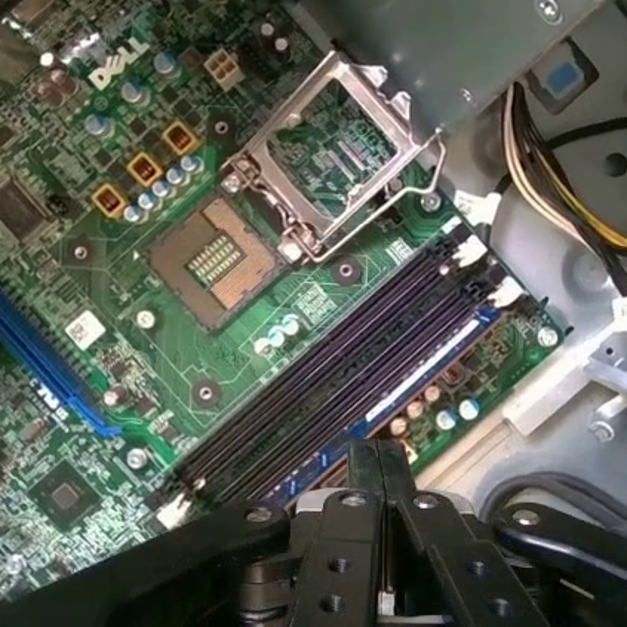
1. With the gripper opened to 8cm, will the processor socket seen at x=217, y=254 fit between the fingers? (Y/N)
Y.
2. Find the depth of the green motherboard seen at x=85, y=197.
It's 23.1cm away.
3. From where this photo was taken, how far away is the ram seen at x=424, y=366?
Close to 21.2cm.
